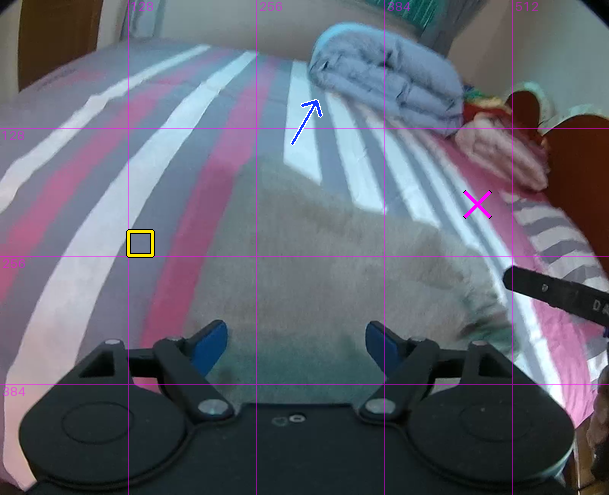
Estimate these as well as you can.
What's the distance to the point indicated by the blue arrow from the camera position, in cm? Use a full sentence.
Relative to the camera, the point indicated by the blue arrow sits at a depth of 63 centimeters.
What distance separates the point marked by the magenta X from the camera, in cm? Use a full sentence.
The depth of the point marked by the magenta X is 57 centimeters.
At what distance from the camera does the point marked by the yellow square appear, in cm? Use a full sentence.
The camera is separated from the point marked by the yellow square by 23 centimeters.
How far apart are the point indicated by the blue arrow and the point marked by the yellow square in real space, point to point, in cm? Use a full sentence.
The point indicated by the blue arrow and the point marked by the yellow square are 58 centimeters apart.
